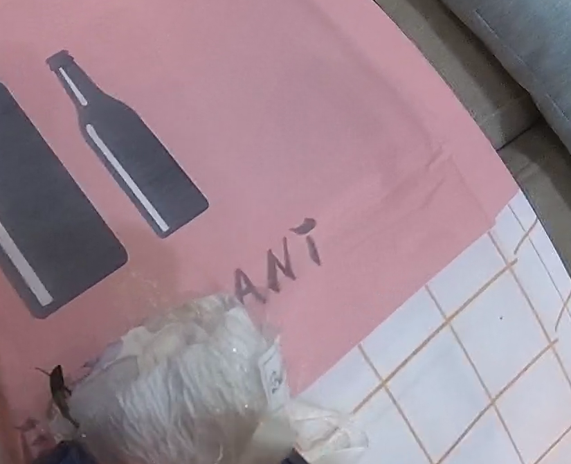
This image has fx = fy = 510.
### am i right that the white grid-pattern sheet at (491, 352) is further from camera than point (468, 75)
No

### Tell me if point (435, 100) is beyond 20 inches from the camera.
No

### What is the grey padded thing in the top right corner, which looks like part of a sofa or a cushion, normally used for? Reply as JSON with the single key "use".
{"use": "sitting or leaning on"}

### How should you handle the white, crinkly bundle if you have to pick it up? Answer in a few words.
Gently, with a light grip

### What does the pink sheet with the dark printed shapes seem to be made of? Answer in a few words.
Paper or thin plastic

